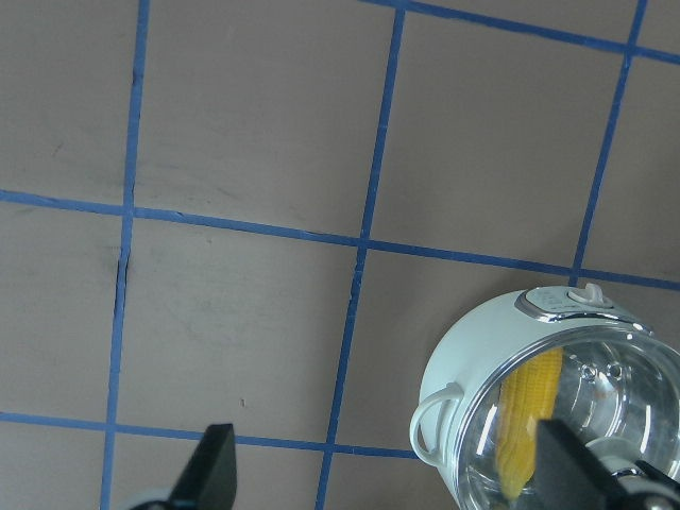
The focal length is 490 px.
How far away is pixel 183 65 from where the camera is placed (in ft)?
1.550

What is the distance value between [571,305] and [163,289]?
1.318 feet

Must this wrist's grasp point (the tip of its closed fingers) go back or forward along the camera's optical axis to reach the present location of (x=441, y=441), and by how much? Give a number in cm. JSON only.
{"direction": "forward", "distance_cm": 27.9}

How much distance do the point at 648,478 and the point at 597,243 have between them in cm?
25.6

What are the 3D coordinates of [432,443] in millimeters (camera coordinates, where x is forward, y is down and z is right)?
(457, 176, 82)

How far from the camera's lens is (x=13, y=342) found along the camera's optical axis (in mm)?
508

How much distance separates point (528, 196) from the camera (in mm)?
527

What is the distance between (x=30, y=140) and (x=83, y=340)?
0.678 ft

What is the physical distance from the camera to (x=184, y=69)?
18.64 inches

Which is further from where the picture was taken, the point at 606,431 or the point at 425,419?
the point at 606,431

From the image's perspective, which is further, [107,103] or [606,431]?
[606,431]

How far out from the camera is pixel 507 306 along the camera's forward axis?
0.483 metres

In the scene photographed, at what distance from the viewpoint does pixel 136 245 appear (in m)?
0.501

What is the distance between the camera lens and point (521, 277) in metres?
0.545

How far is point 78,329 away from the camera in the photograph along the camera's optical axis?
51.2cm

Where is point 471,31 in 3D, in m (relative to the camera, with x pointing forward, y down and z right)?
(0.490, -0.223, 0.126)

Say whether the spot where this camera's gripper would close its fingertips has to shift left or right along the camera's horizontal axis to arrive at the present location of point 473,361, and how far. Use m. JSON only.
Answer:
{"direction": "right", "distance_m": 0.104}

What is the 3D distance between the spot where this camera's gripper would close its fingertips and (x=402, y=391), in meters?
0.412

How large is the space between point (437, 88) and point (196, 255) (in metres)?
0.300

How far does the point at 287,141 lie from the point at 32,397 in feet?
1.259

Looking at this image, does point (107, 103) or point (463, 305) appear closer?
point (107, 103)

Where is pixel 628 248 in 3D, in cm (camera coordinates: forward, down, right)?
(54.9, -0.7, 31.8)

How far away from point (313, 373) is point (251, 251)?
0.501 ft

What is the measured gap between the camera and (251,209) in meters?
0.505

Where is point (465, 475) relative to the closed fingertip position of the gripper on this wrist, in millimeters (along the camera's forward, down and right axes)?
(272, 137, 95)
